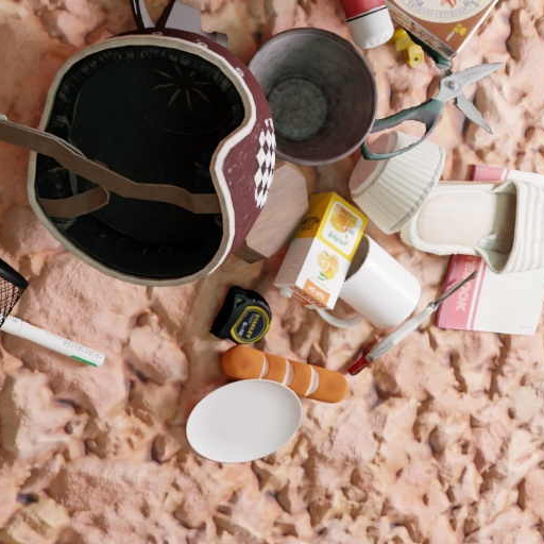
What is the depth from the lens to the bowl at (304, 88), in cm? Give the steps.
Opposite edges: (312, 28), (312, 166)
Actual size parallel to the image plane ≈ 14.6 cm
Size in pixels = 166 − 28 = 138 px
Focal length ≈ 970 px
Distance = focal length × actual size ÷ size in pixels = 970 × 14.6 ÷ 138 = 102.6 cm
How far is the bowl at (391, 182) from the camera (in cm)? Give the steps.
Opposite edges: (429, 140), (370, 221)
Actual size parallel to the image plane ≈ 11.1 cm
Size in pixels = √((429 − 370)² + (221 − 140)²) = 100 px
Distance = focal length × actual size ÷ size in pixels = 970 × 11.1 ÷ 100 = 107.7 cm
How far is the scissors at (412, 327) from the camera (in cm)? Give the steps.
Opposite edges: (347, 373), (477, 274)
Actual size parallel to the image plane ≈ 19.1 cm
Size in pixels = √((477 − 347)² + (373 − 274)²) = 163 px
Distance = focal length × actual size ÷ size in pixels = 970 × 19.1 ÷ 163 = 113.7 cm
